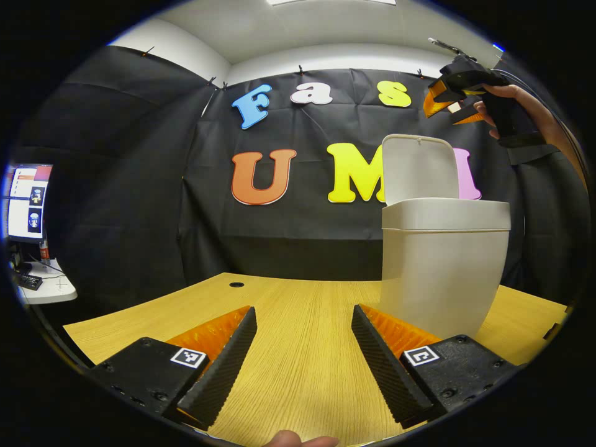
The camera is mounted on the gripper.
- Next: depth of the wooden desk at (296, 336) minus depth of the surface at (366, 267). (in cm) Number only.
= -38.1
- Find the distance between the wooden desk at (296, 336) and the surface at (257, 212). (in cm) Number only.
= 58.6
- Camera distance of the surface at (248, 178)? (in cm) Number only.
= 83.5
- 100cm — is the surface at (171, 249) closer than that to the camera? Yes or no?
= yes
